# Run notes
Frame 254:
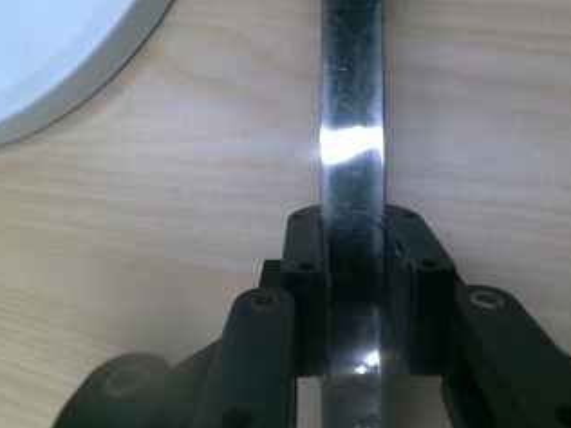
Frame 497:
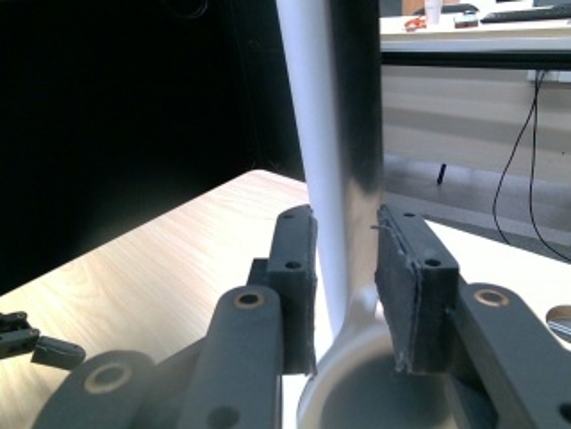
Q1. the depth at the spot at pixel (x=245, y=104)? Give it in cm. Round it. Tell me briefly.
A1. Approximately 176 centimetres.

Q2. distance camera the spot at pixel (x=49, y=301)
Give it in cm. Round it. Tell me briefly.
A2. Around 50 centimetres.

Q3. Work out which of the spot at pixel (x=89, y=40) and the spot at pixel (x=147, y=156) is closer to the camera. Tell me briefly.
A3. Pretty sure it's the spot at pixel (x=89, y=40).

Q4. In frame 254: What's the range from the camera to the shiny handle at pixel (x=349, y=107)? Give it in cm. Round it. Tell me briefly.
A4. About 9 centimetres.

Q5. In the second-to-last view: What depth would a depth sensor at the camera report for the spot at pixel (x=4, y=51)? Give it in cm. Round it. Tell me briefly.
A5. Looks like 14 centimetres.

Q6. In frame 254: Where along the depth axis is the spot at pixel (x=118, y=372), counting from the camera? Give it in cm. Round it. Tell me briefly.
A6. It's roughly 6 centimetres from the lens.

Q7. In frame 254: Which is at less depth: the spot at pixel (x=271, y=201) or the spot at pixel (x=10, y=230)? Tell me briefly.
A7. I'd say the spot at pixel (x=271, y=201).

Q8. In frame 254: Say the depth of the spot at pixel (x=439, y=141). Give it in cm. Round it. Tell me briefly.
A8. 11 centimetres, roughly.

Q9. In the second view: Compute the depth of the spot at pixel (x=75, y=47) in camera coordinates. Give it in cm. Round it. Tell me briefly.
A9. Maybe 128 centimetres.

